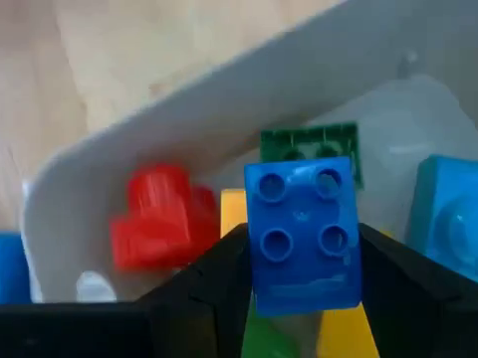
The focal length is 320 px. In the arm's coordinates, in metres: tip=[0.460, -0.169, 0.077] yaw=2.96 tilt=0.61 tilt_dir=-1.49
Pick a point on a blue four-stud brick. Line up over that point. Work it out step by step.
Blue four-stud brick: pixel (304, 234)
Going straight down, the gripper lands at: (300, 235)
Error right in the image ≈ 0.003 m
Error up in the image ≈ 0.000 m
Image right, in the arm's axes = (cos(yaw), sin(yaw)) = (cos(2.96), sin(2.96)) = (-0.984, 0.181)
Image up, in the arm's axes = (-sin(yaw), cos(yaw)) = (-0.181, -0.984)
Move = error right * image right + error up * image up = 0.003 * (-0.984, 0.181) + 0.000 * (-0.181, -0.984) = (-0.003, 0.001) m
Target = tip + move = (0.460, -0.169) + (-0.003, 0.001) = (0.457, -0.168) m
Length of the move = sqrt((-0.003)^2 + 0.001^2) = 0.003 m
Lined up before the move (within 0.02 m)? 0.003 < 0.02, so yes
